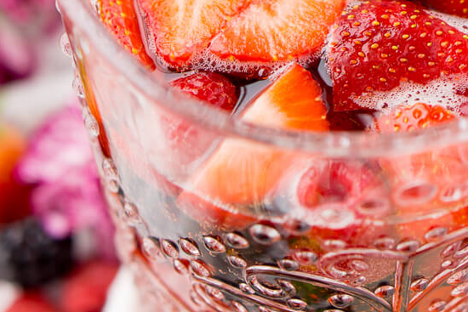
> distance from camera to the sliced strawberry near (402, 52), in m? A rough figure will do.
about 0.31 m
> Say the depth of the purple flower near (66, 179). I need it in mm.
about 428 mm
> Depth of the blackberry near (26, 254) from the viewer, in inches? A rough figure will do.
about 17 in
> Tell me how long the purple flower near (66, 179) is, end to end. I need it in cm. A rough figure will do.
about 4 cm
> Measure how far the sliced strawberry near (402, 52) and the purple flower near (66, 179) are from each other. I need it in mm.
about 144 mm
